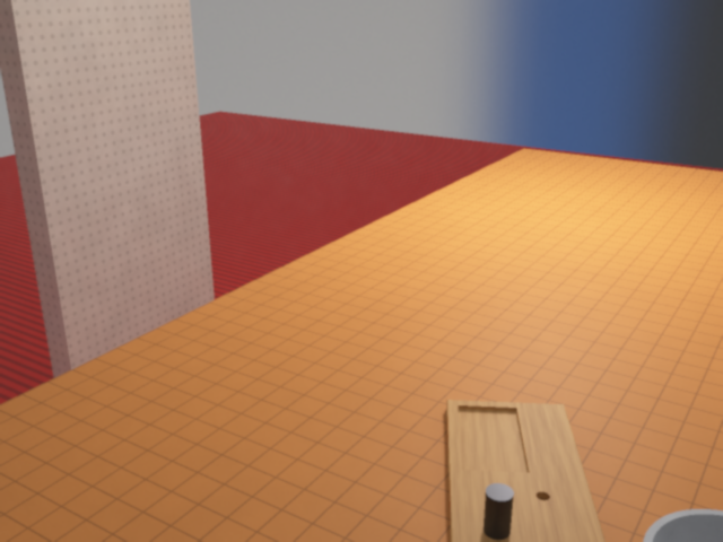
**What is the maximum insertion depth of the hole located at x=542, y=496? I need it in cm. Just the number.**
0.5

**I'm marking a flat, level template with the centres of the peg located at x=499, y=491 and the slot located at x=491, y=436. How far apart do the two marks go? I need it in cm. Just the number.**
11.2

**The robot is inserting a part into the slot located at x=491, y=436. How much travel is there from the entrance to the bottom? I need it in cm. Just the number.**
0.4

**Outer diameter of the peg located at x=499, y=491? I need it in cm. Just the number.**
1.8

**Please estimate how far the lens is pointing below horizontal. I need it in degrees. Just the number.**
21

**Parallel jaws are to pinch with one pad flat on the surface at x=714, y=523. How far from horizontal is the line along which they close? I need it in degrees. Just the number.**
5

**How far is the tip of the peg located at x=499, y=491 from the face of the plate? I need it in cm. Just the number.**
3.2

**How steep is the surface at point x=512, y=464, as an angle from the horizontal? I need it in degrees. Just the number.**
0

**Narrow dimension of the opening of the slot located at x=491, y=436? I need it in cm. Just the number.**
5.0

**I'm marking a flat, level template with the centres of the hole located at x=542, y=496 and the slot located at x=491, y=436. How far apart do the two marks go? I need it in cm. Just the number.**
7.9

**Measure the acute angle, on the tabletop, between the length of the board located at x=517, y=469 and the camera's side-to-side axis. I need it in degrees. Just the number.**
85

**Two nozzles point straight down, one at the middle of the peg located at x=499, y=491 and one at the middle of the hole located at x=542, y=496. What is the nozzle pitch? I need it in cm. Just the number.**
5.3

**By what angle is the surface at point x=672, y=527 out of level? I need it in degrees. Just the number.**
85

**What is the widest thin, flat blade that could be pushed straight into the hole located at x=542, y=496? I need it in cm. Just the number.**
1.0

